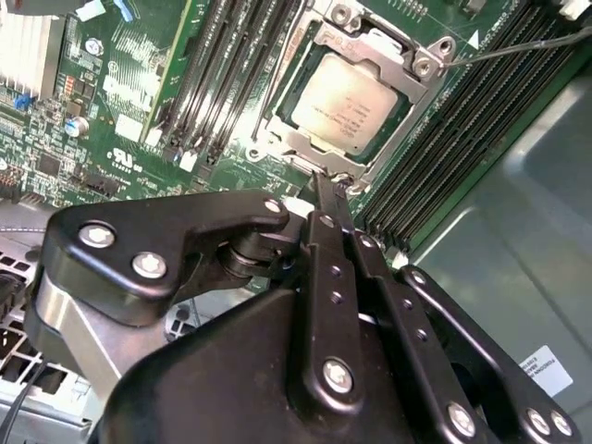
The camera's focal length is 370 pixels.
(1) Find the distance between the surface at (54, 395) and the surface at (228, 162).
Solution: 7 in
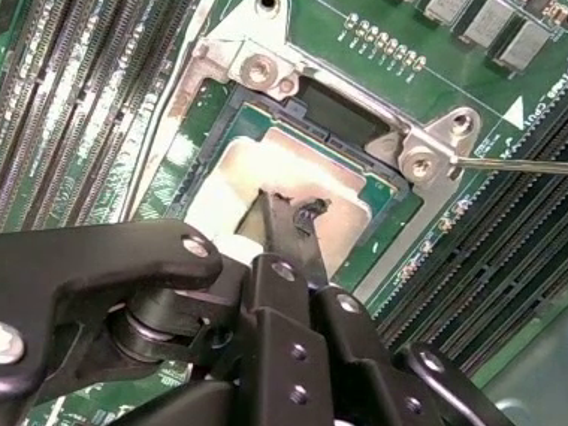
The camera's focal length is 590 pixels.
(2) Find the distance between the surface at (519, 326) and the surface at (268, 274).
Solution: 4 in
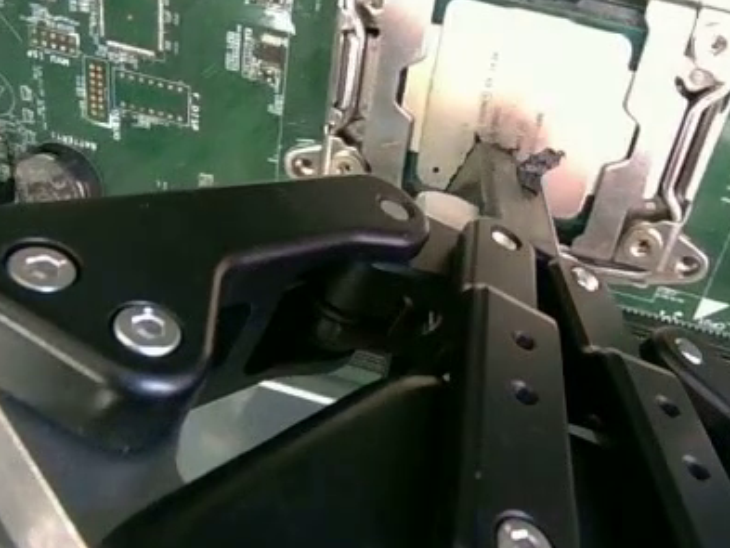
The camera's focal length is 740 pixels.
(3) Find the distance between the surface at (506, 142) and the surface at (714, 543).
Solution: 4 in
